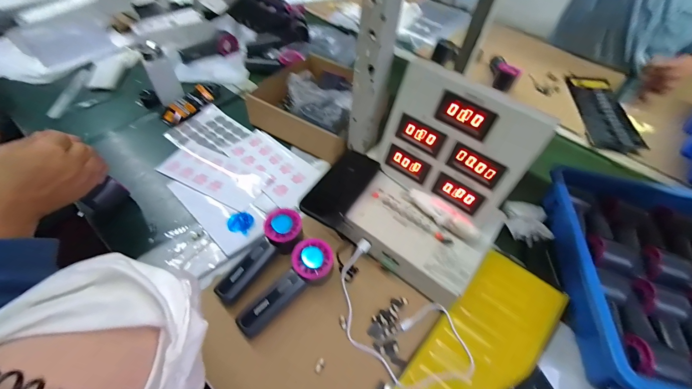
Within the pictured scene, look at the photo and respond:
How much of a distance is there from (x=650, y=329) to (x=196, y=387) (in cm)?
56.2

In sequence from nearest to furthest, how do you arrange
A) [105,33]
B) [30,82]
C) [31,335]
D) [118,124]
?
[31,335] < [118,124] < [30,82] < [105,33]

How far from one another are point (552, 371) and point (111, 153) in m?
0.818

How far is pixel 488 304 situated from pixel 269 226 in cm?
33.8

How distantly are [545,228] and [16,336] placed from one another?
2.163 ft

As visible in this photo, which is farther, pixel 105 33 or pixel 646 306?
pixel 105 33

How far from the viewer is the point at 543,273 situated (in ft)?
1.621

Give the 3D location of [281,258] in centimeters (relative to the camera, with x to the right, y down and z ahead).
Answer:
(-9.9, 9.8, 46.5)

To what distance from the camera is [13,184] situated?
1.053ft

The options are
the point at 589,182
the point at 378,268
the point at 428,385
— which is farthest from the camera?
the point at 589,182

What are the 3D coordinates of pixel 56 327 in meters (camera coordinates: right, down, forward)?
(-0.150, 0.069, 0.156)

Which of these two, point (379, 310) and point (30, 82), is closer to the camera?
point (379, 310)

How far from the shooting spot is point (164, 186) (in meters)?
0.564

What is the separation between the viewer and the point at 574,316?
436mm

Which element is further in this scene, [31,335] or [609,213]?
[609,213]

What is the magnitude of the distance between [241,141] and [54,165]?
1.088ft

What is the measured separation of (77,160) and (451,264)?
49.7cm

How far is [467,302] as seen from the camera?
0.439 metres

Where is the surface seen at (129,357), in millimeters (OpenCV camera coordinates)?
(-121, 92, 170)

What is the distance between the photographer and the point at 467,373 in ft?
1.288

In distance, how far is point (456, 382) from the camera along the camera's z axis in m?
0.390

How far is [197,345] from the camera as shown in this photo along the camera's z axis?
0.197 metres

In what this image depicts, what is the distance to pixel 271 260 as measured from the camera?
18.10 inches
